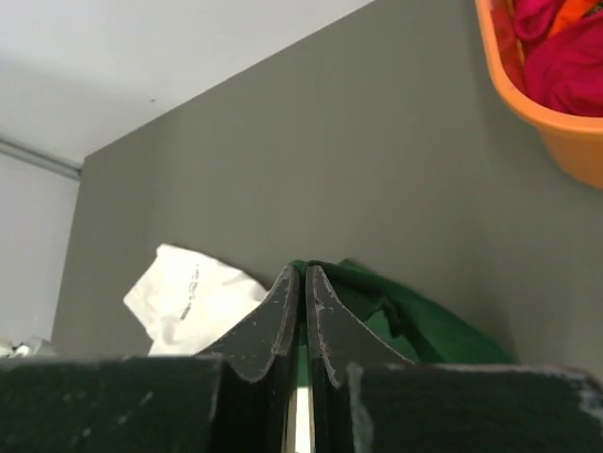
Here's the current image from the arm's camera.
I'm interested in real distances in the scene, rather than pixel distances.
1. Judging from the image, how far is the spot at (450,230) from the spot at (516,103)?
0.194 meters.
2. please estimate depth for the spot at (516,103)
0.252 meters.
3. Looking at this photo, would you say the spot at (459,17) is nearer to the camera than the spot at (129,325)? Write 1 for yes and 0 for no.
1
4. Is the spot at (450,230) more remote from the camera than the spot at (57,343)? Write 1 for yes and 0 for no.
0
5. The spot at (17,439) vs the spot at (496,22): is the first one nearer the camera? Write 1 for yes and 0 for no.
1
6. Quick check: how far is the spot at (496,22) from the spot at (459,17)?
0.228 meters.
